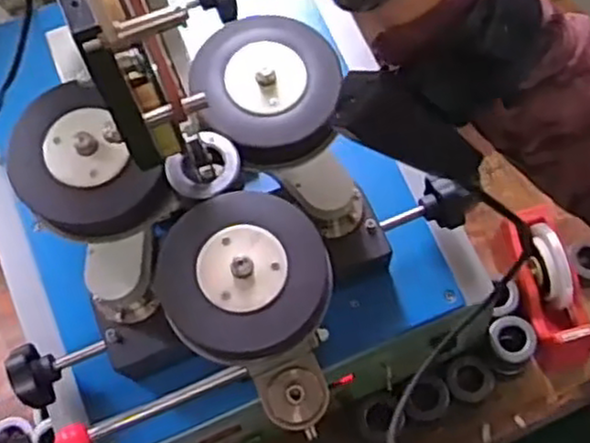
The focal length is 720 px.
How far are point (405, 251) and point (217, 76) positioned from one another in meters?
0.302

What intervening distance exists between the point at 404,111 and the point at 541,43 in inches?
2.51

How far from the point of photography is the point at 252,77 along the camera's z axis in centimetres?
63.9

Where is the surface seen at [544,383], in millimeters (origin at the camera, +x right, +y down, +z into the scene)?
(324, 210, 905)

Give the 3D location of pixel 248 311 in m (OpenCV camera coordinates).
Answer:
(-0.036, 0.070, 0.563)

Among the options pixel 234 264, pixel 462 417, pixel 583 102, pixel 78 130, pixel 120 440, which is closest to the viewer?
pixel 583 102

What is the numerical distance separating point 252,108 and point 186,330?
199mm

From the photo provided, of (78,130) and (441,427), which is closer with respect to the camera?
(78,130)

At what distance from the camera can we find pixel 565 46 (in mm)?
299

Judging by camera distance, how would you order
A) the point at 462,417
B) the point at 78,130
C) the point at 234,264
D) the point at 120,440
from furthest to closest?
the point at 462,417
the point at 120,440
the point at 78,130
the point at 234,264

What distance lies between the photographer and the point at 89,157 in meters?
0.616

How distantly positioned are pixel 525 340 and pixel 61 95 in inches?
23.88

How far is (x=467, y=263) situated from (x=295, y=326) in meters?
0.296

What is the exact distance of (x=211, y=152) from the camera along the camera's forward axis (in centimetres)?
61.8

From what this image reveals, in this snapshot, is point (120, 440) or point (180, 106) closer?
point (180, 106)

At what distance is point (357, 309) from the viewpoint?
31.46 inches

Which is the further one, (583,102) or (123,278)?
(123,278)

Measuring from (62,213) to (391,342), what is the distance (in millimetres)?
388

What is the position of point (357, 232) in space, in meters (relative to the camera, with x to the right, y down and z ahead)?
(0.065, 0.011, 0.750)

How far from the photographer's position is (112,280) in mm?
685

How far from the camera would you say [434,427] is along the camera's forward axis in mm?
899

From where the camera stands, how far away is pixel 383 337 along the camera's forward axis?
815 mm

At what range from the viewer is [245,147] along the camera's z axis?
0.634 meters
